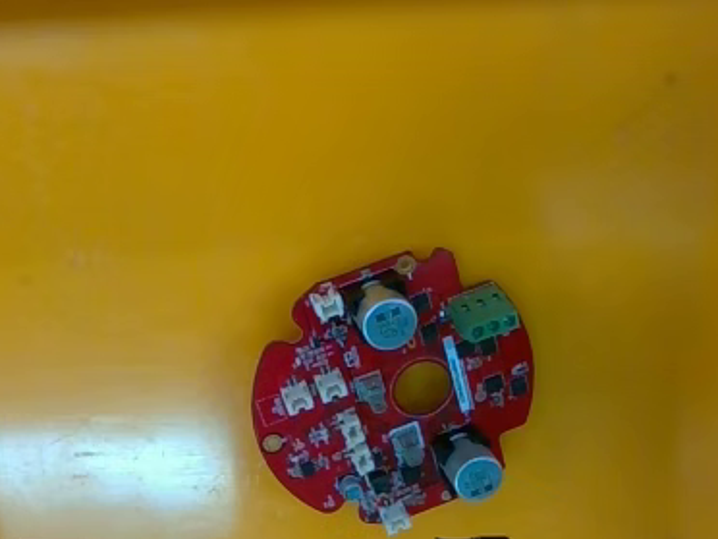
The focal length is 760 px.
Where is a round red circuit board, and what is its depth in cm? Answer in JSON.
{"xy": [332, 414], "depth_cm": 23.3}
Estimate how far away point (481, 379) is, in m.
0.24
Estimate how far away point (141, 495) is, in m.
0.26
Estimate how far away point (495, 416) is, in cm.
24.4
